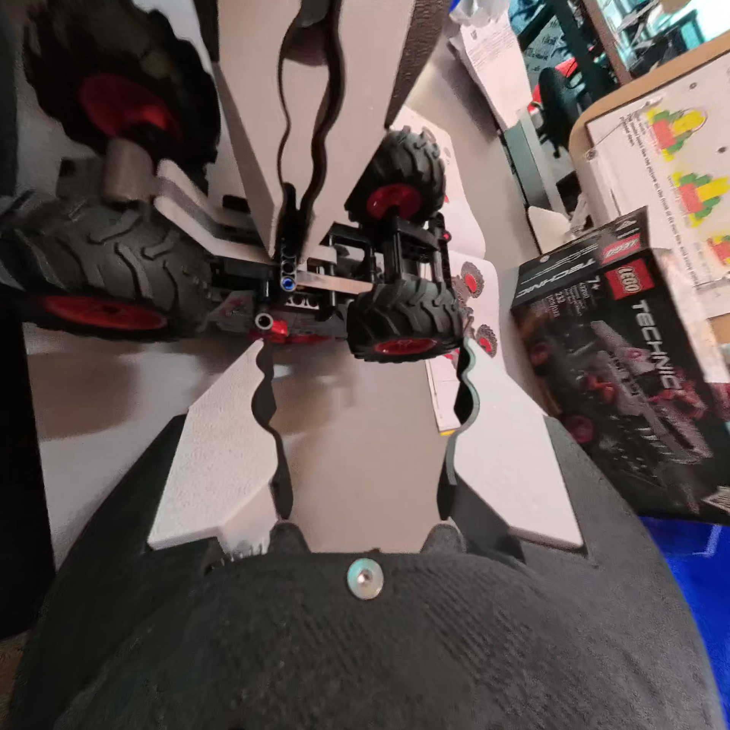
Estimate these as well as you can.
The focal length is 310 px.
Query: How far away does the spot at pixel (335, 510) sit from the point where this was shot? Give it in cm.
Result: 20.2 centimeters
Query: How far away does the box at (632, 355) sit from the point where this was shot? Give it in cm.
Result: 30.4 centimeters
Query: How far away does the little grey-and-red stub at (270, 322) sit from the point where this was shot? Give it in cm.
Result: 14.1 centimeters
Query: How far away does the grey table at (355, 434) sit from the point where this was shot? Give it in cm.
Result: 22.5 centimeters
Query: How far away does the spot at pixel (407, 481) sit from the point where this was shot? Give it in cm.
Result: 23.9 centimeters
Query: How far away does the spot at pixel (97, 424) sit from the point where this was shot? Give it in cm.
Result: 14.8 centimeters
